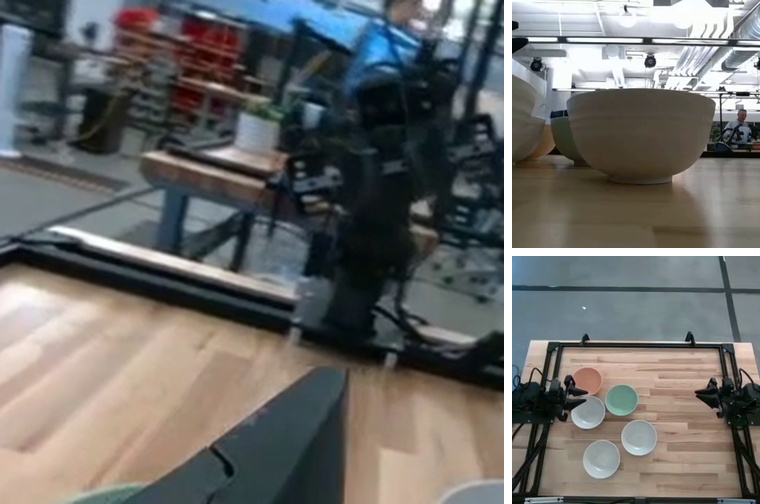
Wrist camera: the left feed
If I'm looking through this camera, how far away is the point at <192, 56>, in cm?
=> 524.6 centimetres
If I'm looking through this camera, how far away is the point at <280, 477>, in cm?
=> 7.1 centimetres
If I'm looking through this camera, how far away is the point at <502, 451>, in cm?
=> 59.2 centimetres
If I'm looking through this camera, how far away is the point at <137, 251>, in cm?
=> 94.3 centimetres
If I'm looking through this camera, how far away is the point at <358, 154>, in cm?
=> 69.9 centimetres
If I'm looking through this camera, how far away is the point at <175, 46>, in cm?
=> 526.5 centimetres
